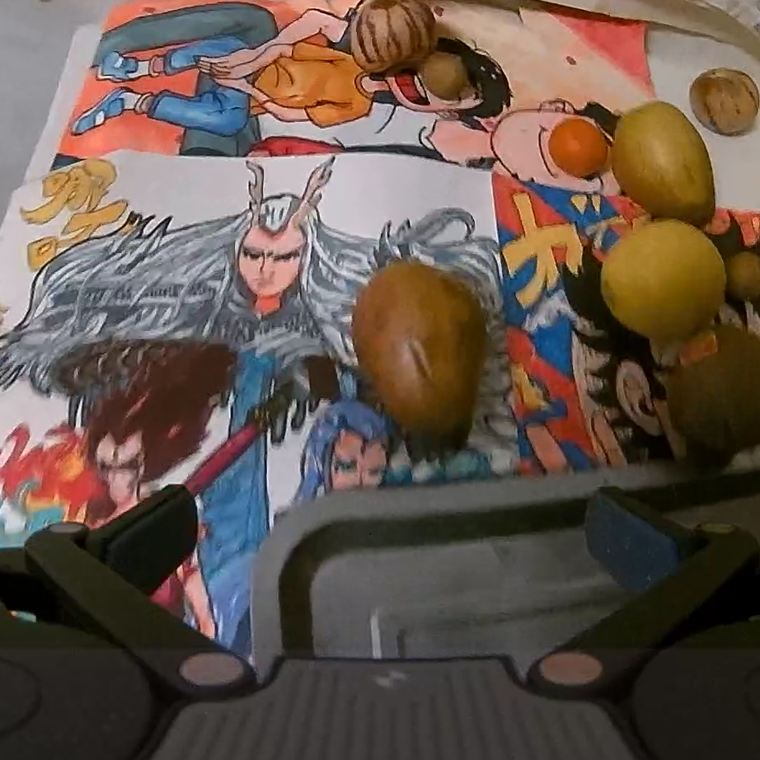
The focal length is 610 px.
the brown oval fruit at (419, 341) width across - 0.050 m
direct distance the yellow-green fruit at (663, 279)–the comic drawings at (189, 267) - 0.218 m
more distant of the metal tray at (551, 498) / the striped nut-like fruit at (391, 32) - the striped nut-like fruit
est. length of the brown oval fruit at (419, 341) - 0.079 m
closest to lens, the fuzzy kiwi at (724, 387) or the comic drawings at (189, 267) - the fuzzy kiwi
